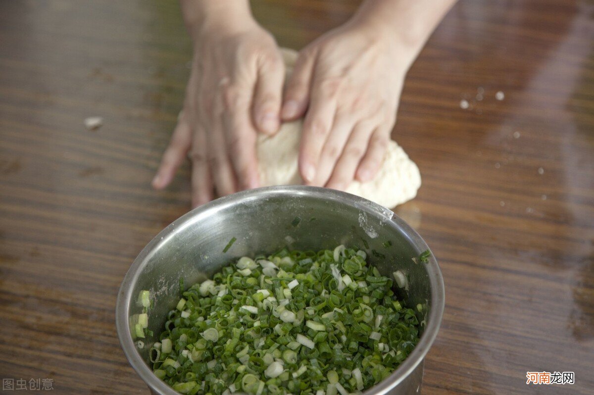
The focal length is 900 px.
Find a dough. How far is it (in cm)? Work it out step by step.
Position in the image: (287, 167)
Edges: (257, 139), (418, 189)
Size in pixels = √((418 − 257)² + (189 − 139)²) = 169 px
Real size ≈ 15.5 cm
Distance = focal length × real size ÷ size in pixels = 900 × 15.5 ÷ 169 = 82.5 cm
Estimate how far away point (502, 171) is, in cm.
86.7
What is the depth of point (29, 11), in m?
1.140
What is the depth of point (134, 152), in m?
0.917
